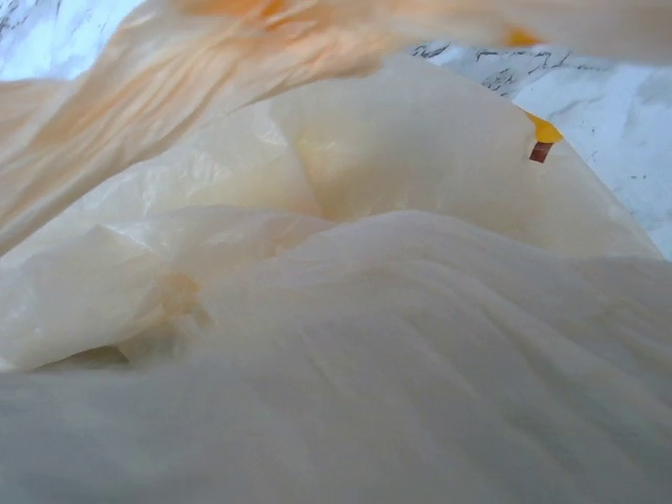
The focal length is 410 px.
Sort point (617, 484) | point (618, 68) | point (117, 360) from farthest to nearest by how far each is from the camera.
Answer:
point (618, 68)
point (117, 360)
point (617, 484)

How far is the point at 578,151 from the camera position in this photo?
6.19 inches

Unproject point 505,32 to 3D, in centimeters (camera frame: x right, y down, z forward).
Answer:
(6.8, -9.0, 16.5)

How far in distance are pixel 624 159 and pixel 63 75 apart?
317 millimetres

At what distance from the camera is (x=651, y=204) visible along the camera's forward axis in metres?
0.149

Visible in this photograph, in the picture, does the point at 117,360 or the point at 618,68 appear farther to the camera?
the point at 618,68

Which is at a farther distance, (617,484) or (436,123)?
(436,123)

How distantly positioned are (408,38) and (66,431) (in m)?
0.184

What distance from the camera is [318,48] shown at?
0.618 feet

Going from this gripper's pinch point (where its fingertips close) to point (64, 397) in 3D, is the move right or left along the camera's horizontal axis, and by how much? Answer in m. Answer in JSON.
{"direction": "left", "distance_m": 0.043}

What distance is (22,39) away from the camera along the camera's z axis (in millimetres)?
281

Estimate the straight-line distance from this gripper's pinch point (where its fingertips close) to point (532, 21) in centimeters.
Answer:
14.0

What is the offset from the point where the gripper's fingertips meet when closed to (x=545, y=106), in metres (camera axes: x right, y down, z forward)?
(0.088, -0.078, 0.012)

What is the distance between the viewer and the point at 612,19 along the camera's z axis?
151 millimetres

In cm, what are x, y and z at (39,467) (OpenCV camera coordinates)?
(-4.9, 3.5, 6.6)

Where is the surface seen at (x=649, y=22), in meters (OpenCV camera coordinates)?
(0.112, -0.084, 0.147)

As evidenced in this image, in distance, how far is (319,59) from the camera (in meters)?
0.188

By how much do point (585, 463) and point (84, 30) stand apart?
1.078 feet

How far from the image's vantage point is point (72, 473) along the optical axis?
2.90 inches

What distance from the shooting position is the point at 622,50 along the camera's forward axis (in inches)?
5.95

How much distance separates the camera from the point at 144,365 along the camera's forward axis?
0.328 feet

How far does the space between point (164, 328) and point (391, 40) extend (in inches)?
5.97

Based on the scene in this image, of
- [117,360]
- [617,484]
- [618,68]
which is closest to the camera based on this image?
[617,484]

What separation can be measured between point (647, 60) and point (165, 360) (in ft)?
0.631

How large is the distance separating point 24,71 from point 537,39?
0.319 m

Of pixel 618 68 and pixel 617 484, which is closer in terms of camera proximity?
pixel 617 484
